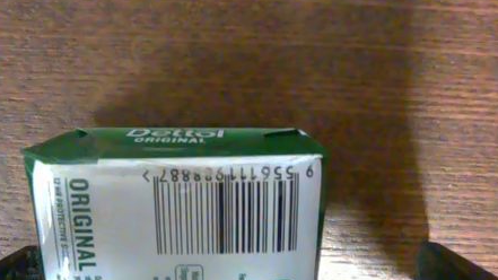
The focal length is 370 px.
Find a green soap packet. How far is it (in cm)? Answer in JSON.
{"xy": [184, 224], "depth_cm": 6.6}
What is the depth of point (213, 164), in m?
0.07
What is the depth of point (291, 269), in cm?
6.9
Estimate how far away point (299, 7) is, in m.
0.09
